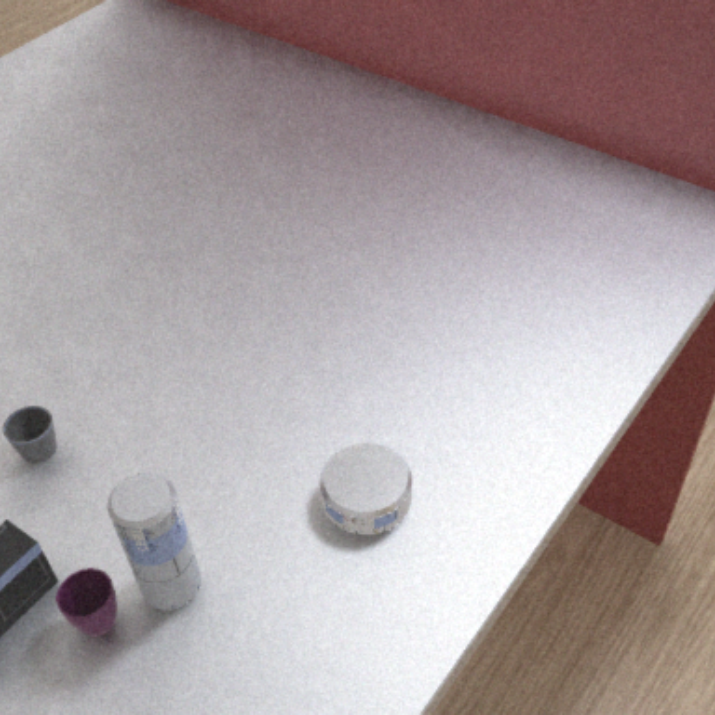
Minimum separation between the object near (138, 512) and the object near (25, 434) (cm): 16.9 cm
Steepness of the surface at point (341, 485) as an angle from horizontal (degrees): 0°
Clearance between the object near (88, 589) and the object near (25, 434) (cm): 16.5 cm
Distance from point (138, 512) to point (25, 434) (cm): 27.7 cm
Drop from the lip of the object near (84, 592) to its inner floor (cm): 4.5 cm
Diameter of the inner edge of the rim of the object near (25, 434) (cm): 4.3 cm
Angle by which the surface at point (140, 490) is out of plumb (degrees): 90°
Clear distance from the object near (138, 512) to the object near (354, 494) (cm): 12.3 cm
